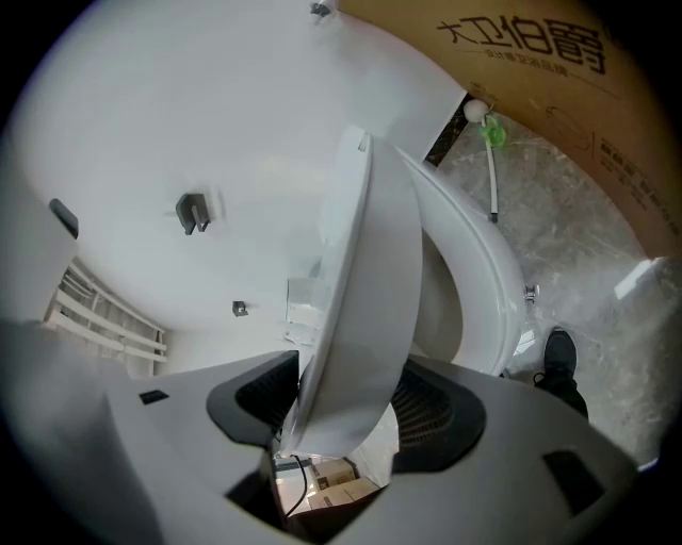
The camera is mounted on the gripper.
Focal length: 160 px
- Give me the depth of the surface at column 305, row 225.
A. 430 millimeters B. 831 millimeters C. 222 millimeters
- B. 831 millimeters
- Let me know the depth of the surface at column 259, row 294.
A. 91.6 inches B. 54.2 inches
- B. 54.2 inches
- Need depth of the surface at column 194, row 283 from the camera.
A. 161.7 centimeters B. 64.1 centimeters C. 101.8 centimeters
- C. 101.8 centimeters
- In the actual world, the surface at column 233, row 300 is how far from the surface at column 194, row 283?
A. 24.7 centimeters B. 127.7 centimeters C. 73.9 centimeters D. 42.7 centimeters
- D. 42.7 centimeters
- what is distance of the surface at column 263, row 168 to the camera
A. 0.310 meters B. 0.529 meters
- B. 0.529 meters
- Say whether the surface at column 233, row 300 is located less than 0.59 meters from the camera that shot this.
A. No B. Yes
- A. No
